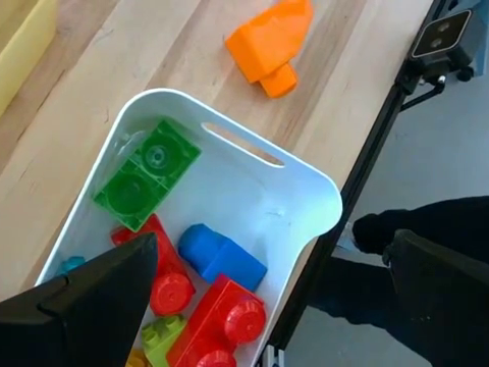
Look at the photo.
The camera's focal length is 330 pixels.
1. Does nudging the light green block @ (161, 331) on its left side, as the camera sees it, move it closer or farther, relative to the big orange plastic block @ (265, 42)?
Closer.
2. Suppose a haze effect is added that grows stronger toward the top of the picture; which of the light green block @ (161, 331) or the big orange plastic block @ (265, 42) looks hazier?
The big orange plastic block.
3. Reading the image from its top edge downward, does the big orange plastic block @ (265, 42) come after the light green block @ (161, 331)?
No.
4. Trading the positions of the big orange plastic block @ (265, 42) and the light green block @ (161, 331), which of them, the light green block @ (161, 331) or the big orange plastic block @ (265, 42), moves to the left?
The big orange plastic block.
